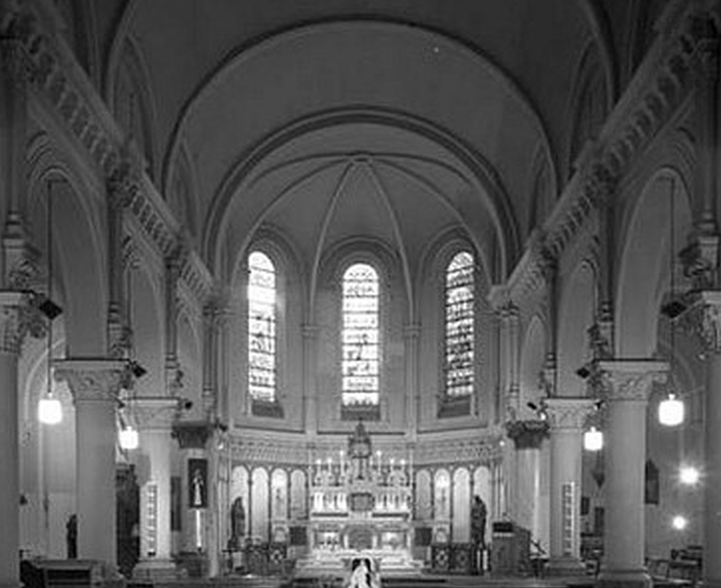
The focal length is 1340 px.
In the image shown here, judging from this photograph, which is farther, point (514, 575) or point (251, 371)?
point (251, 371)

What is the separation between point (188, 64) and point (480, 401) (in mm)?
18385

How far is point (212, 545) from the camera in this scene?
118 ft

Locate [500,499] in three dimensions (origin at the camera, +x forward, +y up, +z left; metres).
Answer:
(37.06, -5.69, -3.90)

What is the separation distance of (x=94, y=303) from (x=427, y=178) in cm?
2020

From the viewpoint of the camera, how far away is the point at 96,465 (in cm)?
2205

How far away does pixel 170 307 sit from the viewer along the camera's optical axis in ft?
94.8

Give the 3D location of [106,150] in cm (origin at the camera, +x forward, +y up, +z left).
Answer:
(2178, 234, 414)

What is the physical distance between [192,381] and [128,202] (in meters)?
11.5

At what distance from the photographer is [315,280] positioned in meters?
44.9

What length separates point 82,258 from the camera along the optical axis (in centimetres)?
2151

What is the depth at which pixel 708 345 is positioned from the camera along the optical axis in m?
15.8

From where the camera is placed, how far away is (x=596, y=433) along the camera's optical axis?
28.3m

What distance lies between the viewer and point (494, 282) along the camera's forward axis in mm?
36489

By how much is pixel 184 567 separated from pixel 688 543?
13019 mm

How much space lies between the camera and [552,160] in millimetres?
28017

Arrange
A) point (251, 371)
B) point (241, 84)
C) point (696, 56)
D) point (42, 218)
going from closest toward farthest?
point (696, 56), point (42, 218), point (241, 84), point (251, 371)

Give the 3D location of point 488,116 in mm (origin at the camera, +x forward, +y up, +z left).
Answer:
(32581, 4326, -3136)

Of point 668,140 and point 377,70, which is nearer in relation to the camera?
point 668,140

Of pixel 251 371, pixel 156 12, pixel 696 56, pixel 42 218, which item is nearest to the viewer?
pixel 696 56

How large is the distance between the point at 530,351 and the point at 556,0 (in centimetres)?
1057

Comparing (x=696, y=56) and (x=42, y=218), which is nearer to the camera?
(x=696, y=56)

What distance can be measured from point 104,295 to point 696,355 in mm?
17716
